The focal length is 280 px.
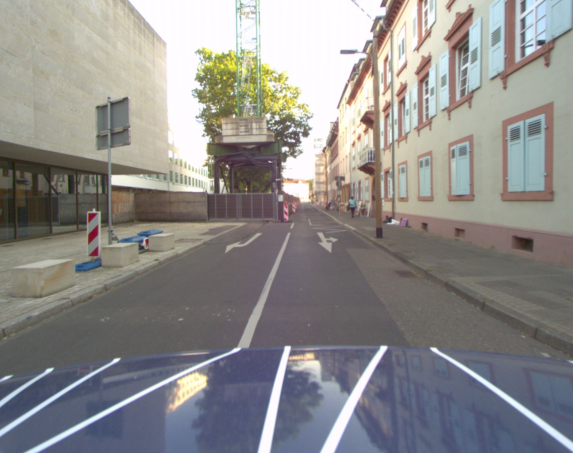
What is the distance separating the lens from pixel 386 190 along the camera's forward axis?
57.0ft

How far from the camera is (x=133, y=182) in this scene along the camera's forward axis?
33.2m

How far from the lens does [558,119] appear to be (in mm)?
5389

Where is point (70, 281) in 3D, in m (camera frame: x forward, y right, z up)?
(5.20, -3.85, -0.97)

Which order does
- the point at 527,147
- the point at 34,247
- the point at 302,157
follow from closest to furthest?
the point at 527,147
the point at 34,247
the point at 302,157

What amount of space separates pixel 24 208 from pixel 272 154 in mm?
17558

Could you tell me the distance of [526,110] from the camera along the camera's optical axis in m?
6.17

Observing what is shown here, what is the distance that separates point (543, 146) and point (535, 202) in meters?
1.18

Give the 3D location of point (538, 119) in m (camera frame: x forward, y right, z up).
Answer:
(5.87, 5.37, 2.27)

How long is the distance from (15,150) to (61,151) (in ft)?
4.65

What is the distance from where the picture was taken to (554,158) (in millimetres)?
5578

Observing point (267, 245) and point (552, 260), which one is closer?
point (552, 260)

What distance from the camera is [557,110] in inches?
212

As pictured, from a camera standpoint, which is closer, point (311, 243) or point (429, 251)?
point (429, 251)

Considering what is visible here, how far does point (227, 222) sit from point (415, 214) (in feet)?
40.3

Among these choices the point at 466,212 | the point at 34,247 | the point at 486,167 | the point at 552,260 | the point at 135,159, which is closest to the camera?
the point at 552,260

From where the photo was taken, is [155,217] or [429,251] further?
[155,217]

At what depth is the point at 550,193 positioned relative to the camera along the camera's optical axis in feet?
18.8

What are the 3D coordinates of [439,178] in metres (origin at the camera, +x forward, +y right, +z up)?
(10.39, 5.68, 1.79)

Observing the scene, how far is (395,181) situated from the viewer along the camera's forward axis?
15459mm

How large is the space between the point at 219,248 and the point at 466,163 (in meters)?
8.53

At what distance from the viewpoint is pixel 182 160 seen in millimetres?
53536

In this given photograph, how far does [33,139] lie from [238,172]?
3337 centimetres
